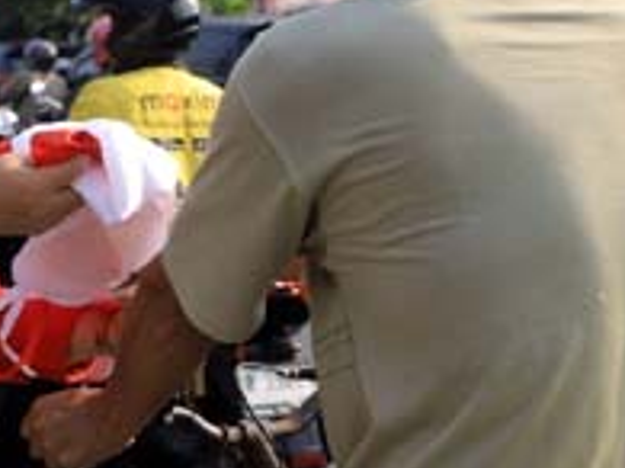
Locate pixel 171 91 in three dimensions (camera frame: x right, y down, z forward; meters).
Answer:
(-0.42, -0.42, 5.02)

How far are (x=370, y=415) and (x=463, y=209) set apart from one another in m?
0.21

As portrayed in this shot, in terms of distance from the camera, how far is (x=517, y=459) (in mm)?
1436

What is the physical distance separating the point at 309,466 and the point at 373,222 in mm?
3163

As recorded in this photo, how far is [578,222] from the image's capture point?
4.69 ft

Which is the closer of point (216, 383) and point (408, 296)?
point (408, 296)

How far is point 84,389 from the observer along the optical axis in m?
1.85

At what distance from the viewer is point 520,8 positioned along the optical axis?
1.48 meters

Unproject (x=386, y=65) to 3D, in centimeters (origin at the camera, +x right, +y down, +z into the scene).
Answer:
(6, -14, 141)

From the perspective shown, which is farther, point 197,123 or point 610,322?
point 197,123

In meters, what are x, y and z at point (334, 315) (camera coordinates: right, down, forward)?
(0.02, 0.07, 1.53)

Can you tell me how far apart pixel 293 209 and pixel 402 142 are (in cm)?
12

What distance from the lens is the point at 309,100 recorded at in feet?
4.70

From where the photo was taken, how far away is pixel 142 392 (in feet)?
5.47

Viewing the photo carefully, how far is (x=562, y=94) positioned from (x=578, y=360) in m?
0.22

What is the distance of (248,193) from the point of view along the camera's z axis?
147 centimetres

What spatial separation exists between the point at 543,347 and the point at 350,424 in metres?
0.20

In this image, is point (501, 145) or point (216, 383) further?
point (216, 383)

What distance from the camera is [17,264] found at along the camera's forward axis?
1970 millimetres

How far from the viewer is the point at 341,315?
4.97ft

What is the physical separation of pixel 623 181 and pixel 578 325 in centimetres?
13
